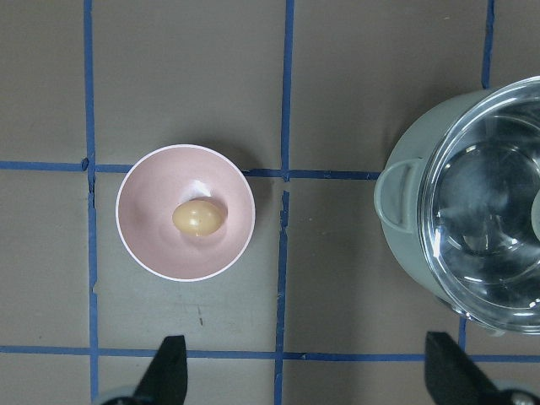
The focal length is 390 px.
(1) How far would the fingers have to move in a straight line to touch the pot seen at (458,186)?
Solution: 35.9 cm
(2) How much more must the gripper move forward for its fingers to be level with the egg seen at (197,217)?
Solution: 29.0 cm
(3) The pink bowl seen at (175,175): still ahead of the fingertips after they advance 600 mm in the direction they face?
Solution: no
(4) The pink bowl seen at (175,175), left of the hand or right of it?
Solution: left
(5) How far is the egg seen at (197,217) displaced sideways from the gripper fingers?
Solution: 10.0 cm left
